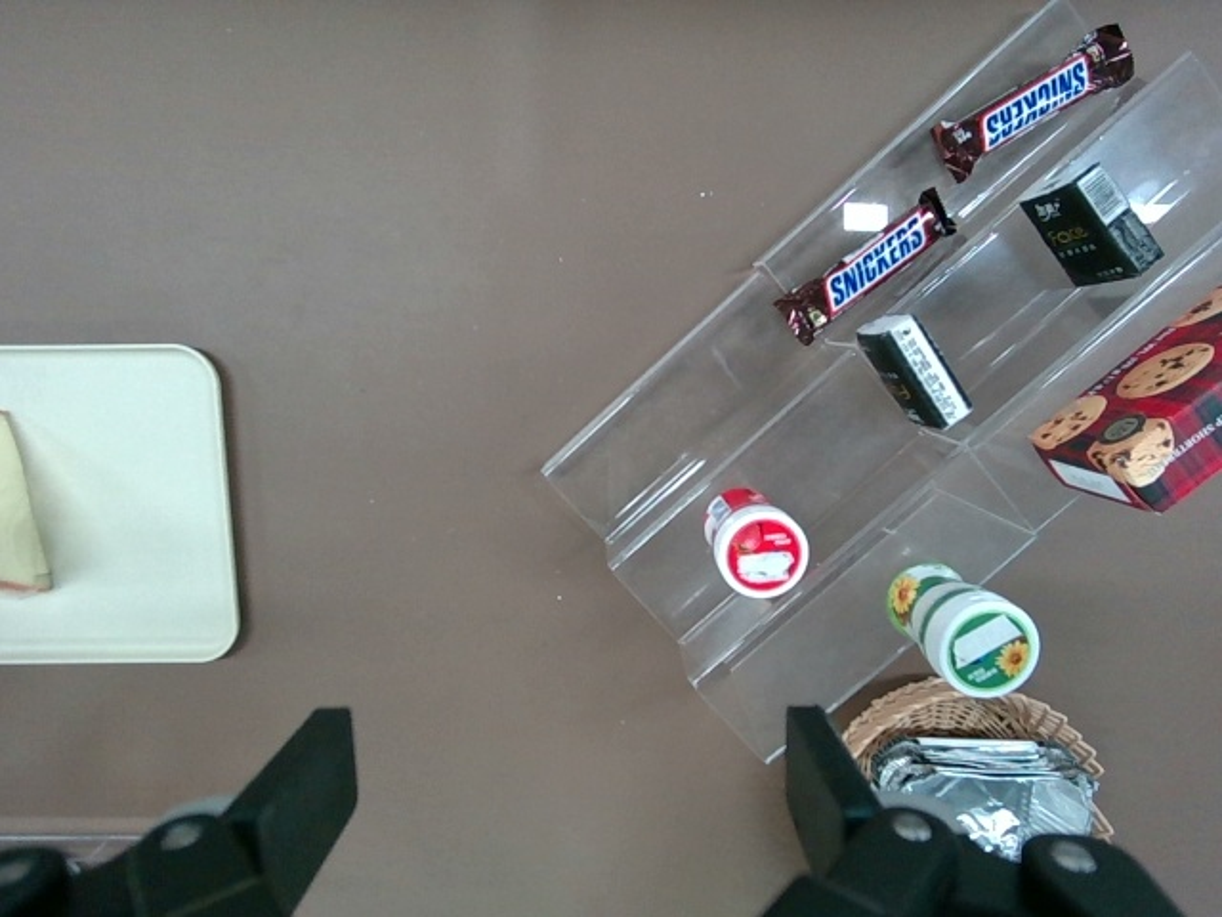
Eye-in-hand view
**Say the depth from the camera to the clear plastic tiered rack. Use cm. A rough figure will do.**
61cm

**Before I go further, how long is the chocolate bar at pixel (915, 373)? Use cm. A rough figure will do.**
7cm

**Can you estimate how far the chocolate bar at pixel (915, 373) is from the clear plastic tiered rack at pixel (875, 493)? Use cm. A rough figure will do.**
20cm

